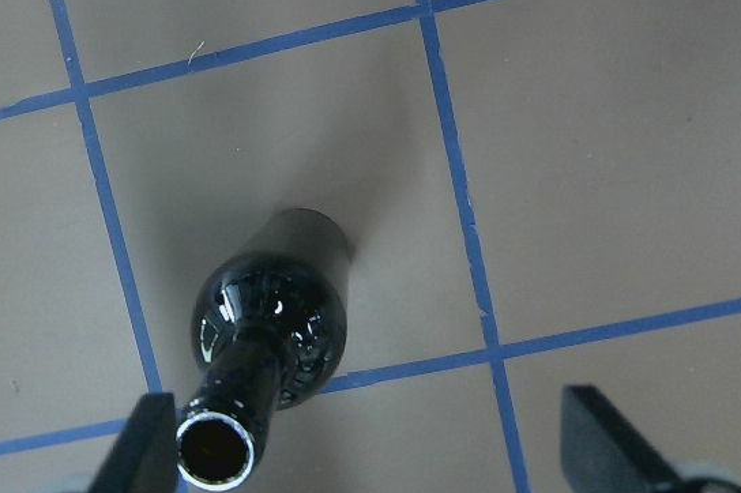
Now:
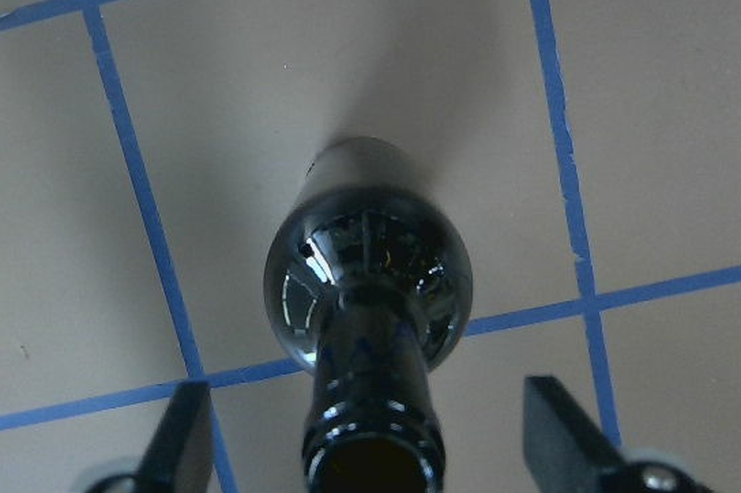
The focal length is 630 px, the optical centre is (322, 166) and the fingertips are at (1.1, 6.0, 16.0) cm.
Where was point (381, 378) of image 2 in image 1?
[237, 387]
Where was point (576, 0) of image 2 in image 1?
[473, 100]
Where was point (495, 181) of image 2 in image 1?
[411, 246]
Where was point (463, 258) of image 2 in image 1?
[338, 310]
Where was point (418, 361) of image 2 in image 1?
[273, 381]
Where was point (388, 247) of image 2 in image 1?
[280, 299]
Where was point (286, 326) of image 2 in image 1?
[204, 361]
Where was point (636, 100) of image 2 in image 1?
[525, 181]
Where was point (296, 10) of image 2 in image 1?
[247, 104]
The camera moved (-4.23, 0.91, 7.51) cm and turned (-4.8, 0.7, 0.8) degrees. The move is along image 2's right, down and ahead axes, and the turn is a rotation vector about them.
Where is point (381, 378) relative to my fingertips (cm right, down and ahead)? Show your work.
Same point in image 1: (237, 387)
Lens distortion: small
Without the rotation = (237, 387) rotated by (4.8, -0.7, -0.8) degrees = (234, 331)
Disparity in x = 234 − 381 = -147 px
Pixels from centre = 234 − 322 = -88 px
Depth = (focal length × move right − pixels from centre × move ahead) ÷ disparity = (630 × (-4.23) − (-88) × 7.51) ÷ (-147) = (-2664.9 − (-660.88)) ÷ (-147) = -2004.02 ÷ (-147) = 13.6 cm
Right of the camera = (x − centre x) × depth ÷ focal length = (381 − 322) × 13.6 ÷ 630 = 1.3 cm
Down from the camera = (y − centre y) × depth ÷ focal length = (378 − 166) × 13.6 ÷ 630 = 4.6 cm
From the fingertips = (right, down, depth) − fingertips = (1.3, 4.6, 13.6) − (1.1, 6.0, 16.0) = (0.2, -1.4, -2.4) cm
Between the fingers? maybe
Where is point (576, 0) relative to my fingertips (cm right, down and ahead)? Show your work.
Same point in image 1: (473, 100)
Lens distortion: small
Without the rotation = (473, 100) rotated by (4.8, -0.7, -0.8) degrees = (465, 44)
Disparity in x = 465 − 576 = -111 px
Pixels from centre = 465 − 322 = 143 px
Depth = (focal length × move right − pixels from centre × move ahead) ÷ disparity = (630 × (-4.23) − 143 × 7.51) ÷ (-111) = (-2664.9 − 1073.93) ÷ (-111) = -3738.83 ÷ (-111) = 33.7 cm
Right of the camera = (x − centre x) × depth ÷ focal length = (576 − 322) × 33.7 ÷ 630 = 13.6 cm
Down from the camera = (y − centre y) × depth ÷ focal length = (0 − 166) × 33.7 ÷ 630 = -8.9 cm
From the fingertips = (right, down, depth) − fingertips = (13.6, -8.9, 33.7) − (1.1, 6.0, 16.0) = (12.5, -14.9, 17.7) cm
Between the fingers? no
